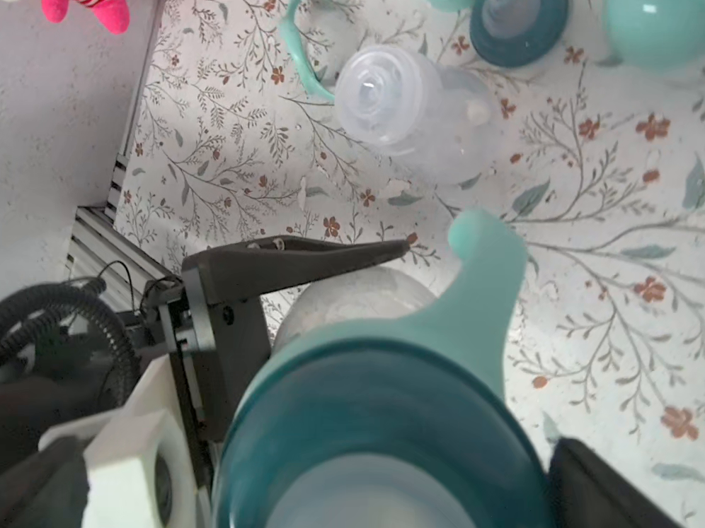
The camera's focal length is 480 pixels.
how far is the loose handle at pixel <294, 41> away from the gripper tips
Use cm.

35.6 centimetres

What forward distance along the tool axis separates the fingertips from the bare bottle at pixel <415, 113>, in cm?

18.6 centimetres

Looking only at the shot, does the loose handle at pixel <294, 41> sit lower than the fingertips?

no

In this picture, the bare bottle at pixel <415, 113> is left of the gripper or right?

right

